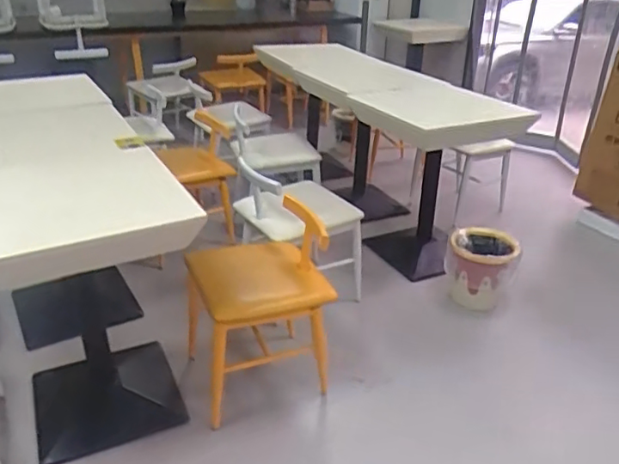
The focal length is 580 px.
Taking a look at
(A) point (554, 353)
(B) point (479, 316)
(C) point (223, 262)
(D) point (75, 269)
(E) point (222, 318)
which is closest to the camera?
(D) point (75, 269)

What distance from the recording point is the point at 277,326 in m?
2.19

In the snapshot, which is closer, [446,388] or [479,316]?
[446,388]

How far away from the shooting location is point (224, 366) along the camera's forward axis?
5.756 ft

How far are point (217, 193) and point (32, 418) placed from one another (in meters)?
1.37

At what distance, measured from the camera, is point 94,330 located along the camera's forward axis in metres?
1.98

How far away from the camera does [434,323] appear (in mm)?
2411

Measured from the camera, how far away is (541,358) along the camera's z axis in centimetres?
207.5

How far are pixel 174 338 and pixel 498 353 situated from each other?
48.26 inches

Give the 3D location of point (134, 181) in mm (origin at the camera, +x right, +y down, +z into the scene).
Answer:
(-525, -151, 1727)

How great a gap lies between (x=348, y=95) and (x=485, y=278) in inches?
43.07

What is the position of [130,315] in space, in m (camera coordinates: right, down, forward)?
(-0.715, 0.334, 2.298)

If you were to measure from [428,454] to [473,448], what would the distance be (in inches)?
5.28

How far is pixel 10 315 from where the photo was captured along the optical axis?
2215mm

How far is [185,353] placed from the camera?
82.43 inches

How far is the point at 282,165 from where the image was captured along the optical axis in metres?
2.73

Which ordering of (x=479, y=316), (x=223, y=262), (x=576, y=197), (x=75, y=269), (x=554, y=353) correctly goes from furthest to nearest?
(x=576, y=197) > (x=479, y=316) > (x=554, y=353) > (x=223, y=262) > (x=75, y=269)

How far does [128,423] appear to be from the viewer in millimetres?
1756

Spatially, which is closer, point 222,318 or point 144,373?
point 222,318

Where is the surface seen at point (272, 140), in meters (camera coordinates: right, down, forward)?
(-0.180, -0.441, 2.776)

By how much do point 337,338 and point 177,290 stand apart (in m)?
0.73

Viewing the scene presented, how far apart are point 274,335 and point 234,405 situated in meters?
0.32
